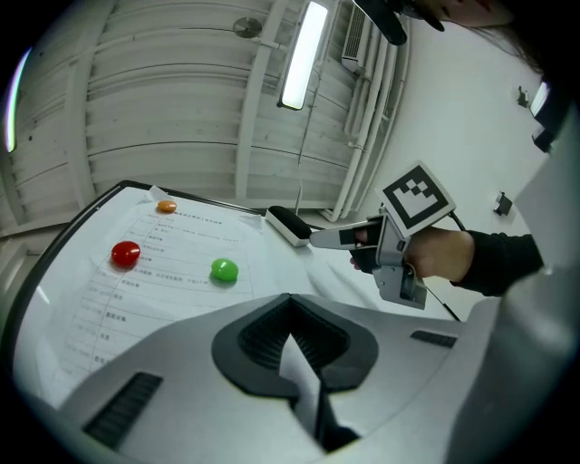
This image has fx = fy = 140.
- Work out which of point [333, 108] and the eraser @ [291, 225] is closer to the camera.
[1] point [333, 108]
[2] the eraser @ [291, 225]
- [2]
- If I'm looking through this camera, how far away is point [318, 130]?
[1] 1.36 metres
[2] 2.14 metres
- [1]
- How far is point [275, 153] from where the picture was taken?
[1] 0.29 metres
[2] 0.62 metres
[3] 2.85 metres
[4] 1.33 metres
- [4]
